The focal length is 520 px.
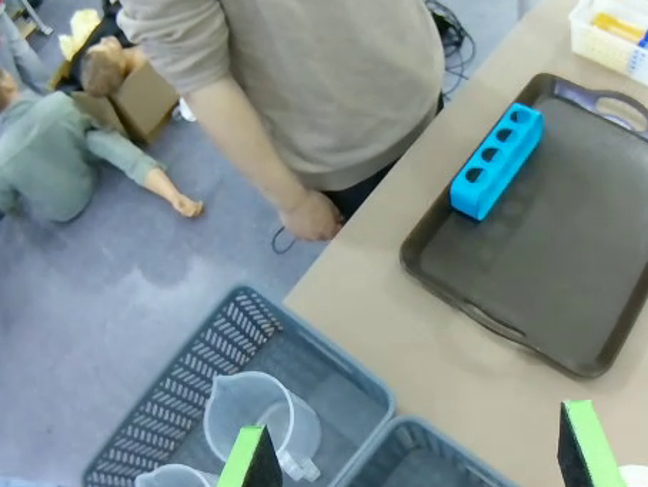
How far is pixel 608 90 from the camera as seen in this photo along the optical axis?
0.661 metres

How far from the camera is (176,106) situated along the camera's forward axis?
2343 millimetres

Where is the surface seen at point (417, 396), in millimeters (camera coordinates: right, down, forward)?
(105, 174, 566)

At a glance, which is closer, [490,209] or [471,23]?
[490,209]

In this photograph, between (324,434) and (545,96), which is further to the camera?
(545,96)

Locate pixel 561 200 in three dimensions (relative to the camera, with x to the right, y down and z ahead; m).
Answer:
(0.310, -0.060, 0.630)

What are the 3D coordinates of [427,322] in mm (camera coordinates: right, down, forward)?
(123, 93, 606)

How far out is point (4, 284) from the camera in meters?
2.172

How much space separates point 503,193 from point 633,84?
1.034 ft

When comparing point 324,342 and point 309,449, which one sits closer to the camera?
point 324,342

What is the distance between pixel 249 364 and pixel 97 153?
1.782m

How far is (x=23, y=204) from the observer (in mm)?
2408

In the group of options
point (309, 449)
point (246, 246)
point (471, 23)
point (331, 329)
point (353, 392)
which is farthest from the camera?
point (471, 23)

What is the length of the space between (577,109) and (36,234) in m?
2.373

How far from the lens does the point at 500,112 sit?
0.730 metres

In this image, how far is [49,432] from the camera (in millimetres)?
1724

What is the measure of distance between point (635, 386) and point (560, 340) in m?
0.107

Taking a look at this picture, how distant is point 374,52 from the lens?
2.165 feet

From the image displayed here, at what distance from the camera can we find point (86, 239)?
213.8 cm

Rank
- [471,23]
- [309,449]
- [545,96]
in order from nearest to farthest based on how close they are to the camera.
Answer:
[309,449]
[545,96]
[471,23]

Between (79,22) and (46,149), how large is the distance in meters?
0.865

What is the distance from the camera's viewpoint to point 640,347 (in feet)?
1.695

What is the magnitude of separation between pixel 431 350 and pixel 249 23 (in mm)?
444
